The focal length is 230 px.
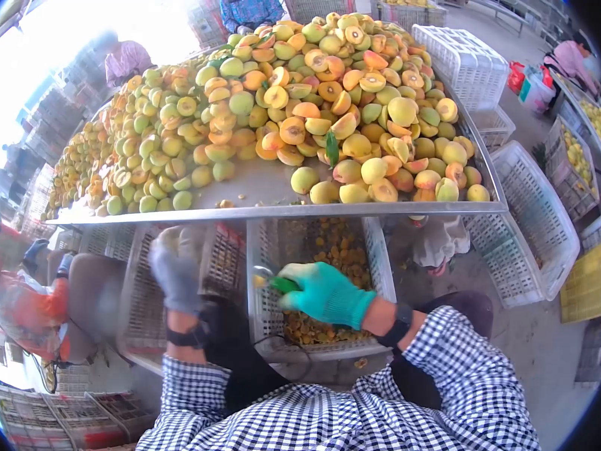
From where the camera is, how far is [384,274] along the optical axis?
53.3 centimetres

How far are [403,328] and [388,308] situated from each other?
1.34 inches

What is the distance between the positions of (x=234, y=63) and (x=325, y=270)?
21.91 inches

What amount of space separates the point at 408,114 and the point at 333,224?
53.1 cm

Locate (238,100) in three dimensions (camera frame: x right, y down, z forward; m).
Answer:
(-0.148, -0.308, 0.498)

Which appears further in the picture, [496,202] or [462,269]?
[462,269]

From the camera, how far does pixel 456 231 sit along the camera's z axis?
1.961 ft

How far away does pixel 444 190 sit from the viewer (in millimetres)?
382

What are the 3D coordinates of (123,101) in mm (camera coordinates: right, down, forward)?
(-735, -523, 653)

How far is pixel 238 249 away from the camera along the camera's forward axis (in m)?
0.811

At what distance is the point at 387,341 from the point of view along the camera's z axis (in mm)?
262

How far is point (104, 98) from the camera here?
2368 millimetres

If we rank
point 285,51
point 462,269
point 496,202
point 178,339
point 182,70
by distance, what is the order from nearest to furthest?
point 178,339 → point 496,202 → point 285,51 → point 182,70 → point 462,269

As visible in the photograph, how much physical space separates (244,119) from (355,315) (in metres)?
0.511

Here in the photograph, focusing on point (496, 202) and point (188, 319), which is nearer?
point (188, 319)

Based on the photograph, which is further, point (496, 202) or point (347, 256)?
point (347, 256)

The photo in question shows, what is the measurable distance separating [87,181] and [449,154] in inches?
56.17

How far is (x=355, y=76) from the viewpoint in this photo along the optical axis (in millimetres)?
470

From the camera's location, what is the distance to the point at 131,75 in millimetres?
1134

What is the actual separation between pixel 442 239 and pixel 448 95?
1.403 ft

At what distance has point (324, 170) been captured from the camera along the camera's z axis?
20.73 inches

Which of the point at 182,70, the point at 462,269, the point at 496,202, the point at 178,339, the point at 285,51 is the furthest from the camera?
the point at 462,269

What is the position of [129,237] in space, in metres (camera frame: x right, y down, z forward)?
(-0.814, 0.062, 0.884)
